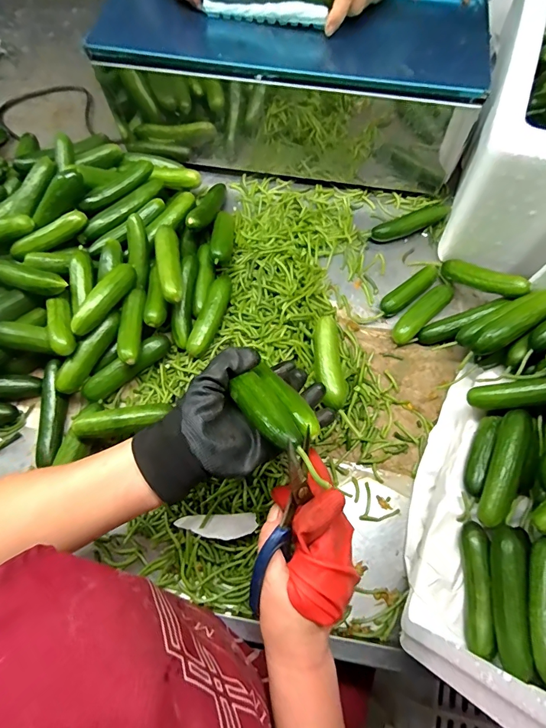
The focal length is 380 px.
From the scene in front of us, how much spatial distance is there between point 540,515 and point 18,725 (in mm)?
391

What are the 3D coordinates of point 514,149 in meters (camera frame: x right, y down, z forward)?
(0.242, -0.215, 0.383)

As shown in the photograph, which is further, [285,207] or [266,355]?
[285,207]

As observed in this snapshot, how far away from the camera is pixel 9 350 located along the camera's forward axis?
1.493ft

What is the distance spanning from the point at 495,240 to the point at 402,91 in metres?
0.211

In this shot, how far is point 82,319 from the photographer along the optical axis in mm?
436

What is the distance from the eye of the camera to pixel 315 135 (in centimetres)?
61.9

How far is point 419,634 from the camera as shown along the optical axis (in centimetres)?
32.7

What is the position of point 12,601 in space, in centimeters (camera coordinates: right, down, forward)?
(-13.0, 11.8, 19.1)

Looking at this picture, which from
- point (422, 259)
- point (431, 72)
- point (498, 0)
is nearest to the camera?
point (431, 72)

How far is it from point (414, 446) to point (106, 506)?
0.343 m

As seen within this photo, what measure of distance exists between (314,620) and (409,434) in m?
0.248

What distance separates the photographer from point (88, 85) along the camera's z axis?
2.206 feet

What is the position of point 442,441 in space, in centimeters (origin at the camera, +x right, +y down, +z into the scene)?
(20.4, 9.3, 46.0)

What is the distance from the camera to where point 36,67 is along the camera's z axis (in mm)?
705

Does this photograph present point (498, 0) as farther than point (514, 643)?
Yes

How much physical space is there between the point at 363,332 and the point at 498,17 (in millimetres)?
596

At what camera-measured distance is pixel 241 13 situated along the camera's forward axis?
474 millimetres

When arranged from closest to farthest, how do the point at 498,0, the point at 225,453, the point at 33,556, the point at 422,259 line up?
1. the point at 33,556
2. the point at 225,453
3. the point at 422,259
4. the point at 498,0

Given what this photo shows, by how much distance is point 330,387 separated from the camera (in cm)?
44.3

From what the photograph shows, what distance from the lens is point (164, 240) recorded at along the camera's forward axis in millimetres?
480

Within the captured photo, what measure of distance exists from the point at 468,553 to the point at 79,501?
0.355m

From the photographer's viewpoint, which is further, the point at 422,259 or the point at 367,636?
the point at 422,259
